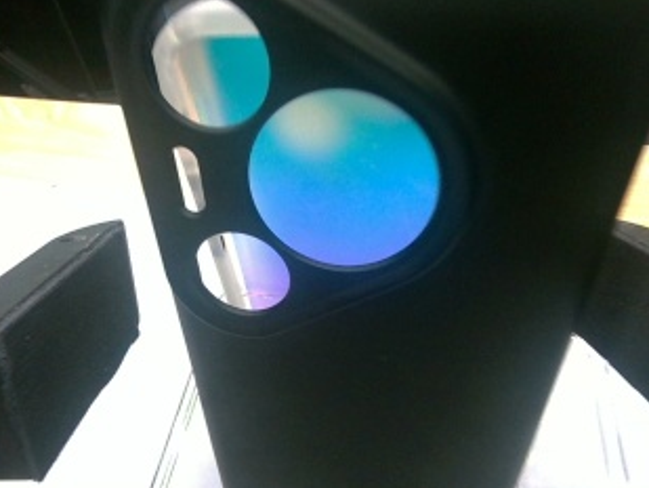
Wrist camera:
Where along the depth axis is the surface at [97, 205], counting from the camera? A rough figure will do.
26 centimeters.
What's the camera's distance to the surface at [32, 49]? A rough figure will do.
126 centimeters.
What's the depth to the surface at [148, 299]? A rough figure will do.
22 centimeters.
